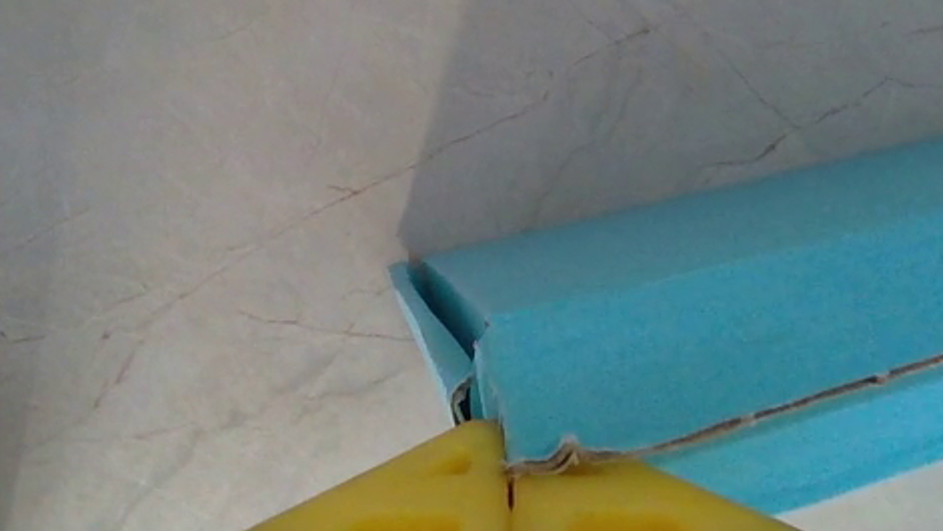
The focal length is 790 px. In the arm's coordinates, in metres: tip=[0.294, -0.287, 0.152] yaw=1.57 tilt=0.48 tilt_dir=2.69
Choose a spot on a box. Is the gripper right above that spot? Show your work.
Box: pixel (817, 281)
Spot straight below the gripper: (407, 292)
Error right in the image ≈ 0.040 m
Error up in the image ≈ 0.021 m
Image right, in the arm's axes = (cos(yaw), sin(yaw)) = (cos(1.57), sin(1.57)) = (0.001, 1.000)
Image up, in the arm's axes = (-sin(yaw), cos(yaw)) = (-1.000, 0.001)
Move = error right × image right + error up × image up = 0.040 × (0.001, 1.000) + 0.021 × (-1.000, 0.001) = (-0.021, 0.040) m
Target = tip + move = (0.294, -0.287) + (-0.021, 0.040) = (0.273, -0.247) m
Distance to move = √((-0.021)² + 0.040²) = 0.045 m
Lined up (within 0.02 m)? 0.045 ≥ 0.02, so no
